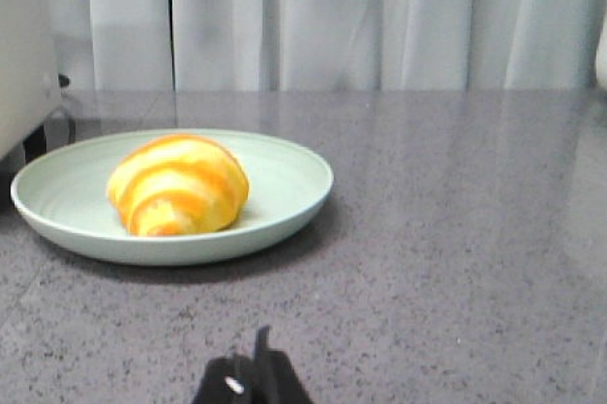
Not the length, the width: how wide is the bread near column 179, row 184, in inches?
3.3 in wide.
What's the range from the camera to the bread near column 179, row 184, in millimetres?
Roughly 352 mm.
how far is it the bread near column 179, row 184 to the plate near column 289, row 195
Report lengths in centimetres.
Just about 10.2 cm.
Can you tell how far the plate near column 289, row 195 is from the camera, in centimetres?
The plate near column 289, row 195 sits about 43.0 cm away.
